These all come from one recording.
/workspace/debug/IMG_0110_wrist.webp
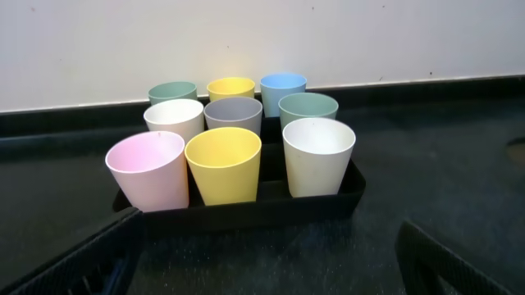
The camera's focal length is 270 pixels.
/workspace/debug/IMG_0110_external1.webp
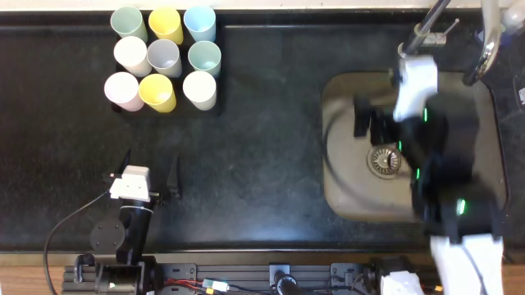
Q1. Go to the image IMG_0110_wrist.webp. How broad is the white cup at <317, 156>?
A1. 6.4 cm.

